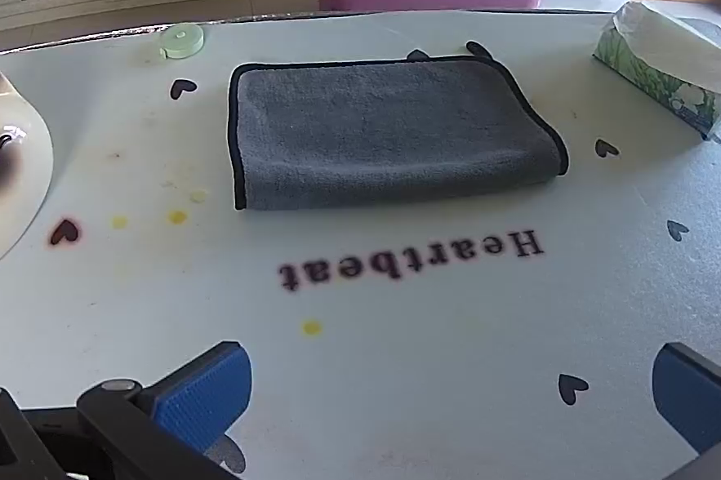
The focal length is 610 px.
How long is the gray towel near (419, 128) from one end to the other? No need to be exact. 0.30 m.
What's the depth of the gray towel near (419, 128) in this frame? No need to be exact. 0.57 m.
